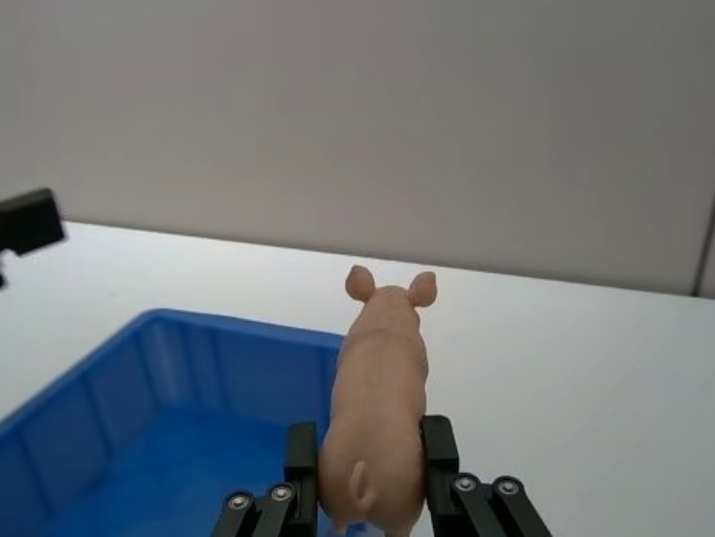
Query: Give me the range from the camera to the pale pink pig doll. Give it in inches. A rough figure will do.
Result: 6 inches
